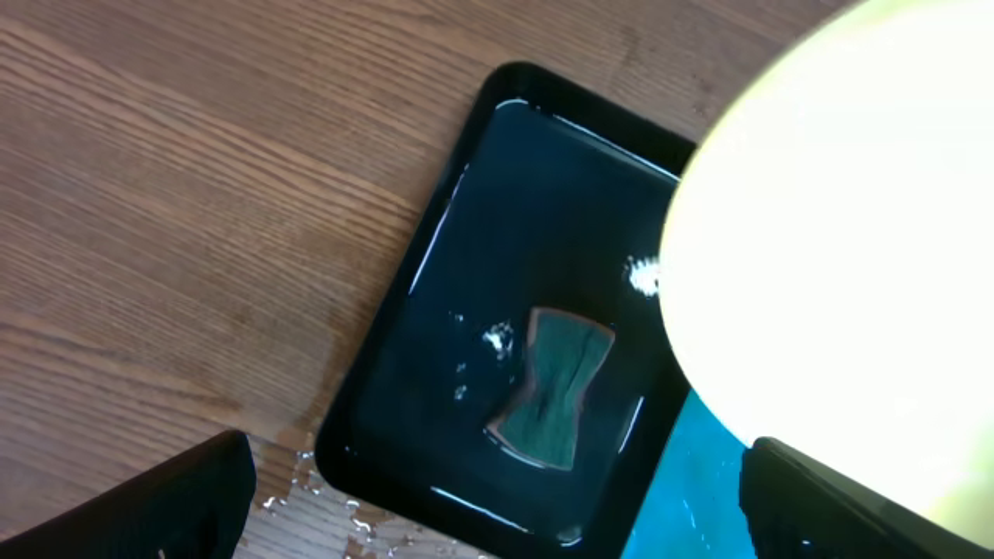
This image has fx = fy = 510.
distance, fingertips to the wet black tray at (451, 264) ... 23.5 cm
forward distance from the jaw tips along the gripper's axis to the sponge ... 16.7 cm
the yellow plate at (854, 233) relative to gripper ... right by 12.5 cm, up by 1.0 cm, forward by 9.4 cm
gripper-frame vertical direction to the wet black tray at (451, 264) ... down
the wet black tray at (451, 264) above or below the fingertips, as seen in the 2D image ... above
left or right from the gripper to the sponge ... right
